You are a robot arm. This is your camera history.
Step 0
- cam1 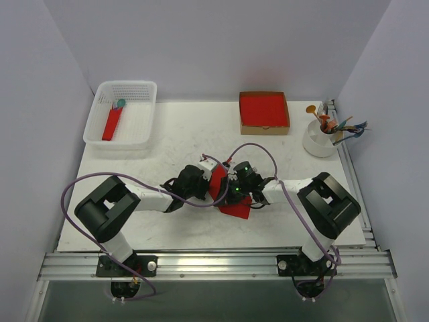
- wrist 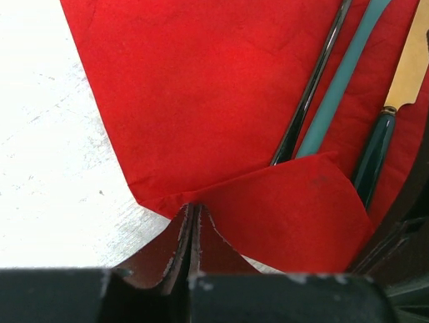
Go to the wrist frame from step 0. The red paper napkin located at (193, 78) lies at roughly 6.2 inches from the camera.
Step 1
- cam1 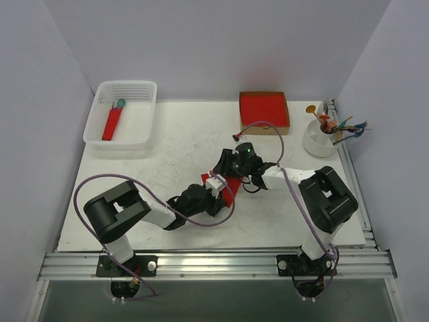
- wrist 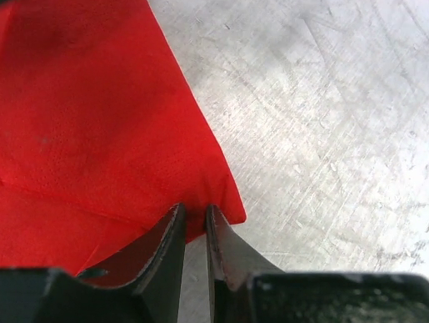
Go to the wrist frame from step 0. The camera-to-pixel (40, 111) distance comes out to 5.9 inches.
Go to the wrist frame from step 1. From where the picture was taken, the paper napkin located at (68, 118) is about 5.9 inches away.
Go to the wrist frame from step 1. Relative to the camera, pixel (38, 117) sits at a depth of 5.8 inches.
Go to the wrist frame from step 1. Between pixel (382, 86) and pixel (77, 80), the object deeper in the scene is pixel (382, 86).
